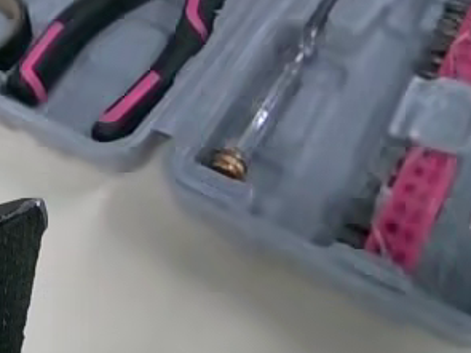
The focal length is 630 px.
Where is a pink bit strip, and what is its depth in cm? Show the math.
Location: (149, 80)
Edges: (106, 122), (157, 71)
Apparent size = √((157 − 106)² + (122 − 71)²) = 72 px
Actual size ≈ 2.7 cm
Depth = focal length × actual size ÷ apparent size = 630 × 2.7 ÷ 72 = 23.6 cm
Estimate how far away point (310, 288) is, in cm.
20.4
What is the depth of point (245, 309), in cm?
20.1
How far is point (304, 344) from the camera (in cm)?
19.5
